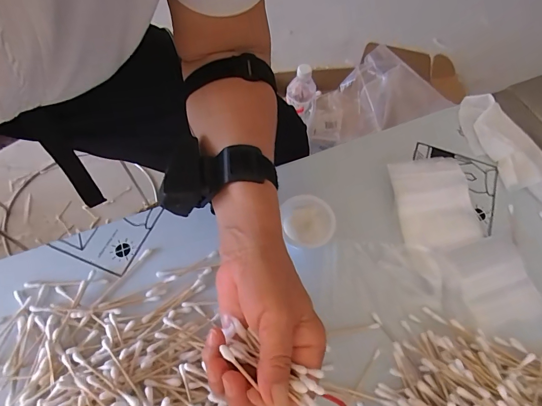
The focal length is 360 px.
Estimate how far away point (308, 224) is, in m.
0.336
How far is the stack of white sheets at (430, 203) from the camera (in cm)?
36.2
